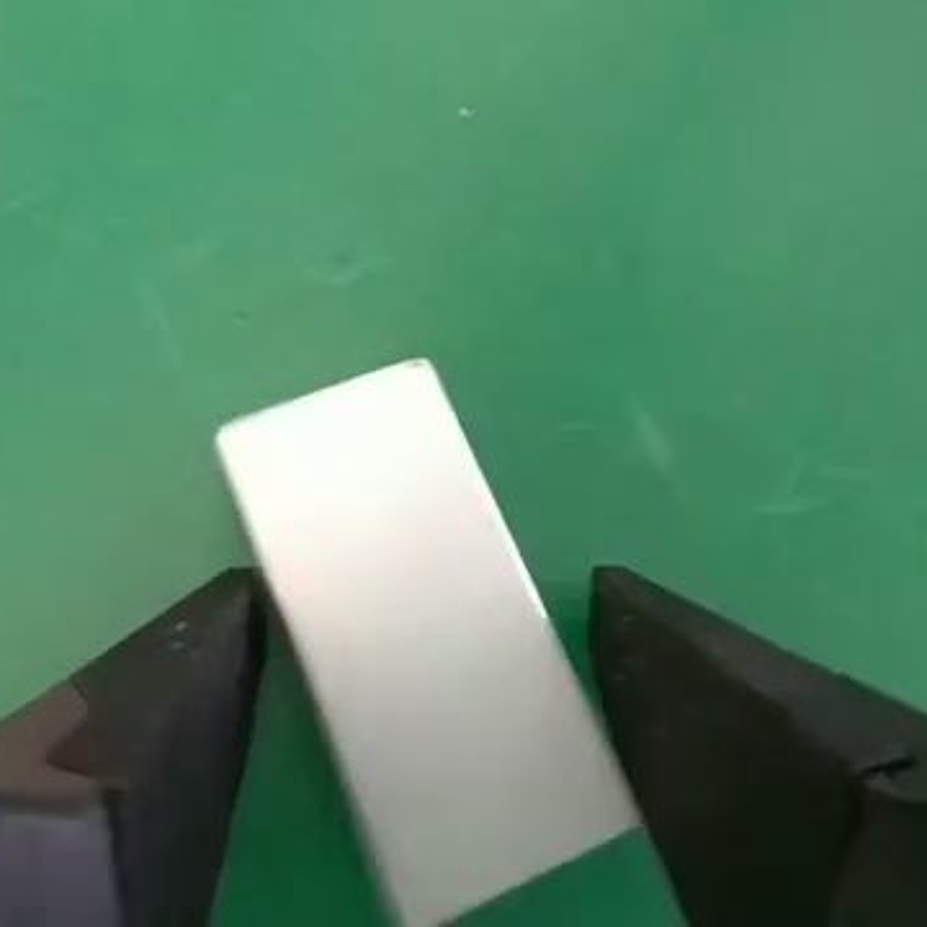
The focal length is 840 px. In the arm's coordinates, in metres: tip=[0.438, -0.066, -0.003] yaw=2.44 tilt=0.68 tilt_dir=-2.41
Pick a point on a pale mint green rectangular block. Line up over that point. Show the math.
Pale mint green rectangular block: at (428, 632)
Where the gripper would land: (418, 616)
Offset right in the picture ≈ -0.001 m
Offset up in the picture ≈ -0.003 m
Picture right, in the arm's axes = (cos(yaw), sin(yaw)) = (cos(2.44), sin(2.44)) = (-0.764, 0.645)
Picture up, in the arm's axes = (-sin(yaw), cos(yaw)) = (-0.645, -0.764)
Move = offset right * picture right + offset up * picture up = -0.001 * (-0.764, 0.645) + (-0.003) * (-0.645, -0.764) = (0.003, 0.002) m
New position = tip + move = (0.438, -0.066) + (0.003, 0.002) = (0.441, -0.064) m
Distance to move = sqrt(0.003^2 + 0.002^2) = 0.004 m
Lined up to begin with (within 0.02 m)? 0.004 < 0.02, so yes
